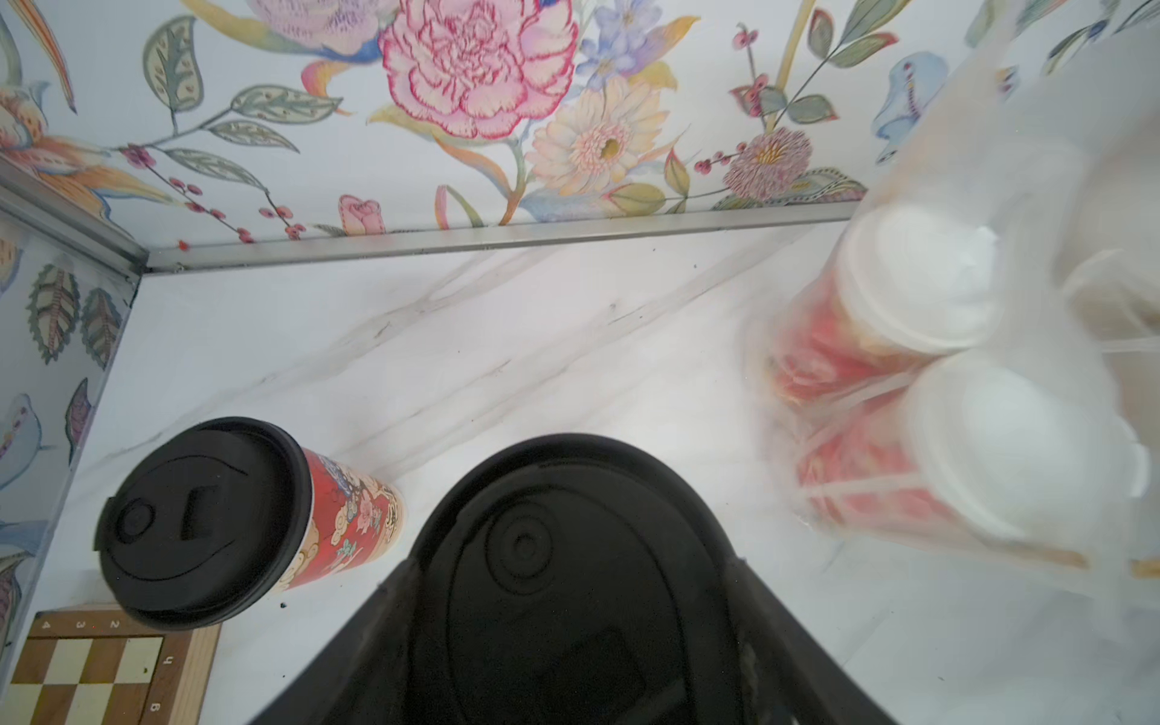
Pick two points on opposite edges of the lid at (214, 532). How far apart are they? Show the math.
Actual span ≈ 8.2 cm
Opposite edges: (156, 450), (259, 596)
Span in the image = √((259 - 156)² + (596 - 450)²) = 179 px
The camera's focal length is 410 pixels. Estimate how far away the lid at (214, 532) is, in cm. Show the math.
Depth = focal length × actual span / span in the image = 410 × 8.2 / 179 = 18.8 cm
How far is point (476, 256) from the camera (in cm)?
44.0
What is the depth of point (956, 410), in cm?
19.2
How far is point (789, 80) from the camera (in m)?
0.358
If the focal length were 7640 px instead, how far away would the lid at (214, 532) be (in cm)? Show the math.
Depth = focal length × actual span / span in the image = 7640 × 8.2 / 179 = 350.0 cm
